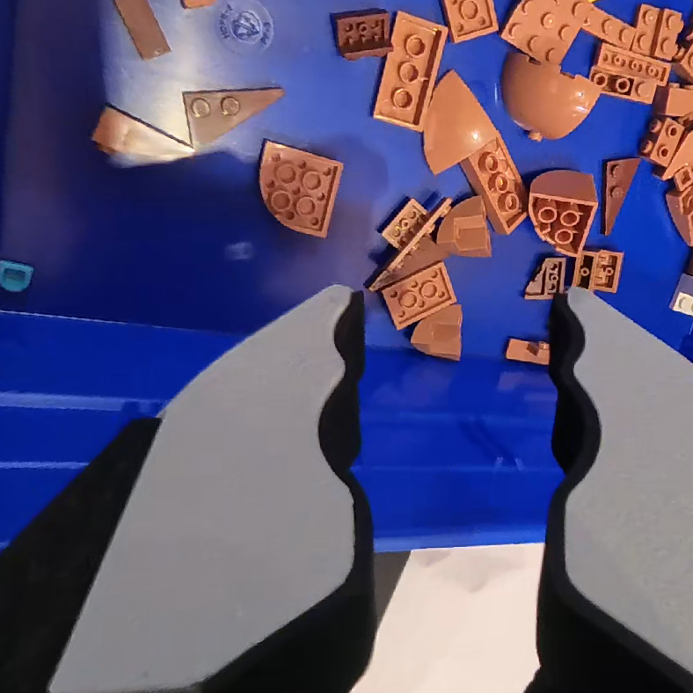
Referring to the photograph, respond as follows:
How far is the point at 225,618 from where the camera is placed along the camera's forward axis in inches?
2.80

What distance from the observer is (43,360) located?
0.20 metres

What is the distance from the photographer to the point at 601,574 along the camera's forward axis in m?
0.07

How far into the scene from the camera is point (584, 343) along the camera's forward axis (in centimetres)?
10.5

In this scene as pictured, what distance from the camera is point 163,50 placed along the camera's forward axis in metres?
0.20

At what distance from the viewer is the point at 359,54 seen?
21.2 cm
